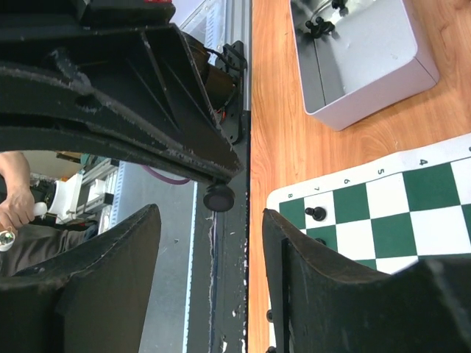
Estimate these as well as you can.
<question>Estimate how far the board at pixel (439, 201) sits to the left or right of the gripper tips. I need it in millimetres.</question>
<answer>right 185</answer>
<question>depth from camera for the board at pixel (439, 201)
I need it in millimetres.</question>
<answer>259</answer>
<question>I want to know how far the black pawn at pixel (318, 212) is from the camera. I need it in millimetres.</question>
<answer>342</answer>
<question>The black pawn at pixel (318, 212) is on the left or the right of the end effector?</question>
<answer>right</answer>
